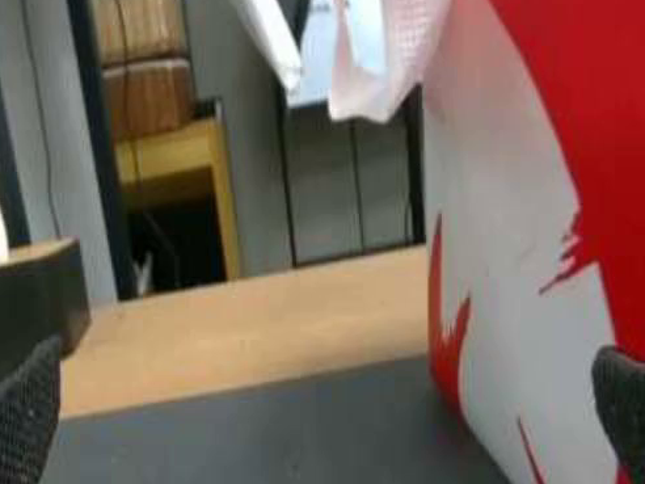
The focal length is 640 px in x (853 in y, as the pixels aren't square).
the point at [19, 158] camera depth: 35 inches
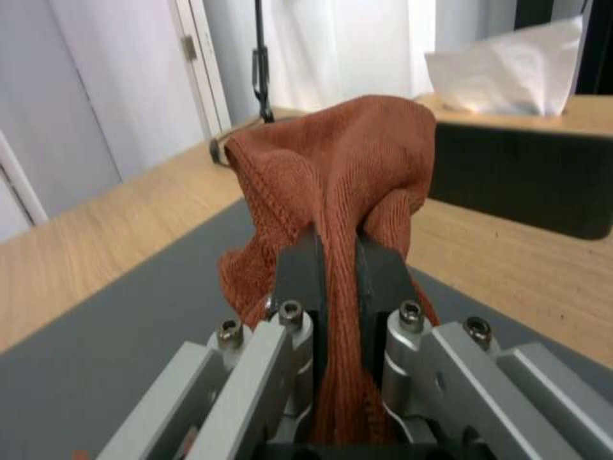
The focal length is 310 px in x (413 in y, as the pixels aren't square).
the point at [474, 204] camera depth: 15 inches
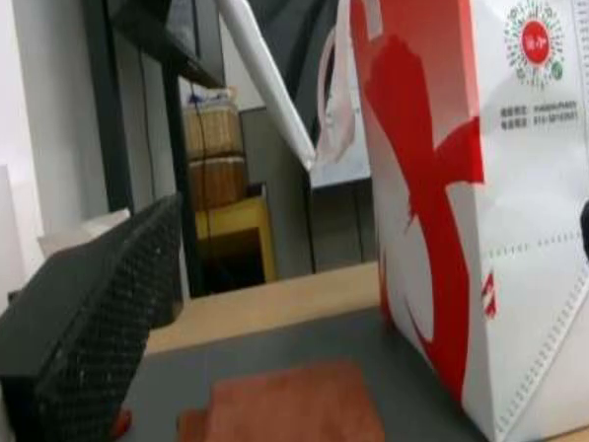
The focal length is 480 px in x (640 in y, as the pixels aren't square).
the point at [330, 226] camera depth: 114 inches
